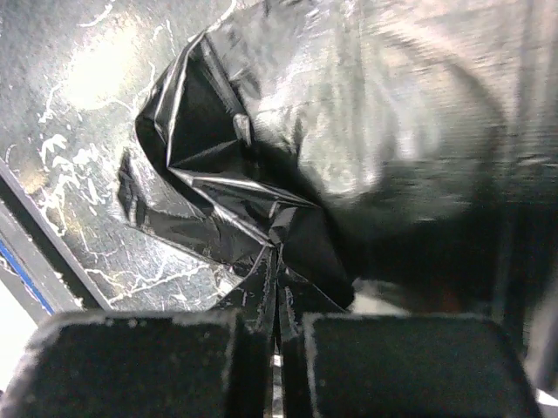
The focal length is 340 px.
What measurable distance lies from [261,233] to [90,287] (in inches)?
8.07

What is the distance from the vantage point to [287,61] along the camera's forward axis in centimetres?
11.4

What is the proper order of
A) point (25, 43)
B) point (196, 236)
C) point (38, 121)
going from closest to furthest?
1. point (196, 236)
2. point (25, 43)
3. point (38, 121)

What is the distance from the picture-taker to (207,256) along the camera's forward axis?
0.477 ft

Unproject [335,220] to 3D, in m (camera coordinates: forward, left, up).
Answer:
(0.132, -0.020, -0.003)

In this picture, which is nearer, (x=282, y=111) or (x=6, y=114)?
(x=282, y=111)

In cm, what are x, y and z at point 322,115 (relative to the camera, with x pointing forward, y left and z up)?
(11.6, -1.4, 3.3)

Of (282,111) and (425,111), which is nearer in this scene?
(425,111)

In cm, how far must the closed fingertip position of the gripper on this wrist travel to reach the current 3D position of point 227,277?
4.2

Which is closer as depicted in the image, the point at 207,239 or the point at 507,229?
the point at 507,229

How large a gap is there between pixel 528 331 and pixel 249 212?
105 millimetres

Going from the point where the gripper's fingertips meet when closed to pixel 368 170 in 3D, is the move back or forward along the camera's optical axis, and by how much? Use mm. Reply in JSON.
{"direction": "back", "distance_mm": 32}

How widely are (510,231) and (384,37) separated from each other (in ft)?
0.228

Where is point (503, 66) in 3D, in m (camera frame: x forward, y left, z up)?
(0.088, -0.057, 0.038)

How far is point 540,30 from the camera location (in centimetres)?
8.1

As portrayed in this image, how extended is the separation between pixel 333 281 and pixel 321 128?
5.5 centimetres

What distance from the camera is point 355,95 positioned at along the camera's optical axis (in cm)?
10.8

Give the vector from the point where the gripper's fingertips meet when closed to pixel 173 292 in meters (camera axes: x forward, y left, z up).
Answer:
(0.061, 0.066, -0.030)

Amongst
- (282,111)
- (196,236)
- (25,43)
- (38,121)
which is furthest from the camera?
(38,121)

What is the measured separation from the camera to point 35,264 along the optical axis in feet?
0.965

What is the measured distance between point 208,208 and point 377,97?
0.239 ft

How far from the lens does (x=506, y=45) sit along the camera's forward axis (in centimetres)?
8.6

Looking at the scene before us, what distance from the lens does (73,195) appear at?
21.5cm

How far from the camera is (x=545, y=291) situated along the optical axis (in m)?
0.107

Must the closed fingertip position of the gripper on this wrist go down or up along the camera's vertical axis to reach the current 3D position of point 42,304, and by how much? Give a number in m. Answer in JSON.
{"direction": "down", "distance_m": 0.067}

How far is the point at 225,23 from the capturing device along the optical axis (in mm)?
118
